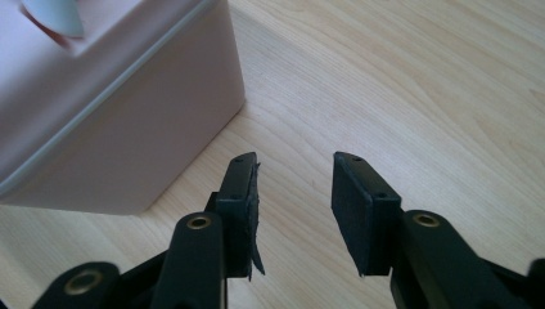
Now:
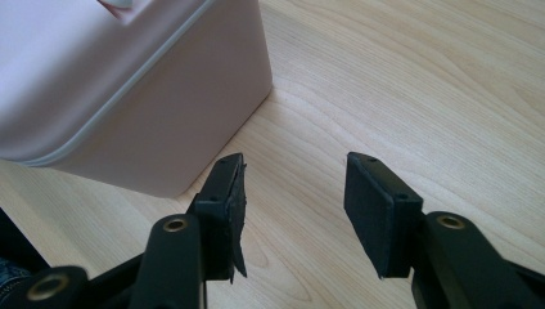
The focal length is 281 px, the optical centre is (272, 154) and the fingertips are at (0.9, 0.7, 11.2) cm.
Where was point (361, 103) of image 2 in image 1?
[333, 124]
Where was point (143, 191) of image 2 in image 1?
[104, 211]
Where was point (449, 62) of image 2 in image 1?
[418, 88]
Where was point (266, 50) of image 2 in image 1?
[239, 65]
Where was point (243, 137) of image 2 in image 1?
[212, 152]
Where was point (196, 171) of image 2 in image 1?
[160, 188]
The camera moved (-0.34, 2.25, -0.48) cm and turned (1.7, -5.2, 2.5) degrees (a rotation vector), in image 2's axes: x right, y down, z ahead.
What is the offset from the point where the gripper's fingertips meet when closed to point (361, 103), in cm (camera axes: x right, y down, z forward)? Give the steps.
Match in image 1: (333, 124)
Lens distortion: small
Without the rotation = (333, 124) rotated by (-1.7, 5.2, -2.5) degrees = (359, 129)
Disparity in y = 129 - 103 = 26 px
Pixels from centre = 129 - 154 = -25 px
Depth = (focal length * move down - pixels from centre * move ahead) / disparity = (281 * 2.25 - (-25) * (-0.48)) / 26 = (632.25 - 12) / 26 = 620.25 / 26 = 23.9 cm
Right of the camera ≈ 7.7 cm
Down from the camera ≈ -4.3 cm
Offset = (right, down, depth) - fingertips = (7.7, -4.3, 23.9) - (0.9, 0.7, 11.2) = (6.8, -5.0, 12.7) cm
Is that point where the fingertips would close? no
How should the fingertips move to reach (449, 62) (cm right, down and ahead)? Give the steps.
Match in image 1: (418, 88)
Lens distortion: small
Without the rotation = (418, 88) rotated by (-1.7, 5.2, -2.5) degrees = (448, 86)
Disparity in y = 86 - 62 = 24 px
Pixels from centre = 86 - 154 = -68 px
Depth = (focal length * move down - pixels from centre * move ahead) / disparity = (281 * 2.25 - (-68) * (-0.48)) / 24 = (632.25 - 32.64) / 24 = 599.61 / 24 = 25.0 cm
Right of the camera ≈ 16.0 cm
Down from the camera ≈ -8.3 cm
Offset = (right, down, depth) - fingertips = (16.0, -8.3, 25.0) - (0.9, 0.7, 11.2) = (15.1, -9.0, 13.8) cm
Is that point where the fingertips would close? no
